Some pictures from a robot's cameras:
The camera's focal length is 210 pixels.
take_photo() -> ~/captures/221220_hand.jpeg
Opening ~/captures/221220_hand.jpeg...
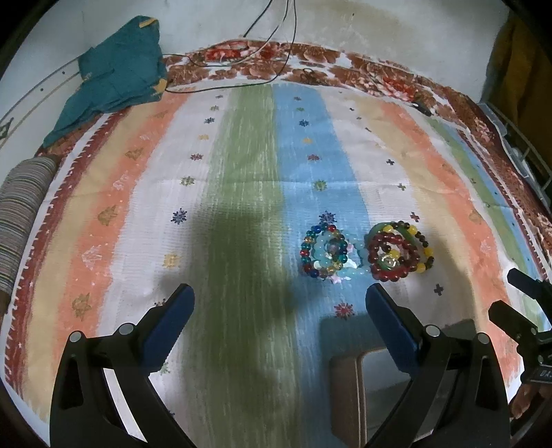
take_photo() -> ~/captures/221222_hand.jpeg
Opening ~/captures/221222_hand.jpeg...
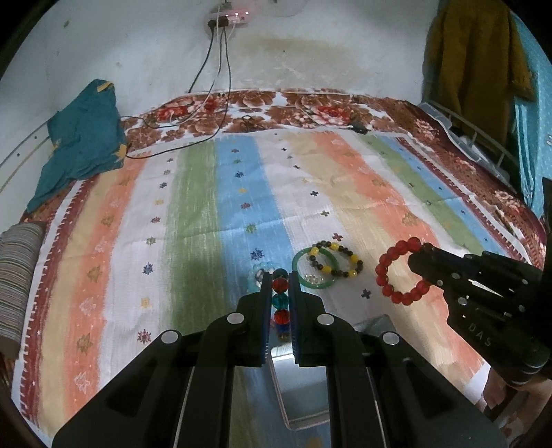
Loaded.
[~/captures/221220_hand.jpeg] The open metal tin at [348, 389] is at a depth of 0.119 meters.
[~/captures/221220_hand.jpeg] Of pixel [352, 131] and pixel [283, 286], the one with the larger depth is pixel [352, 131].
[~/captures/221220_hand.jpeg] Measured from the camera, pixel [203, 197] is 0.260 meters away.
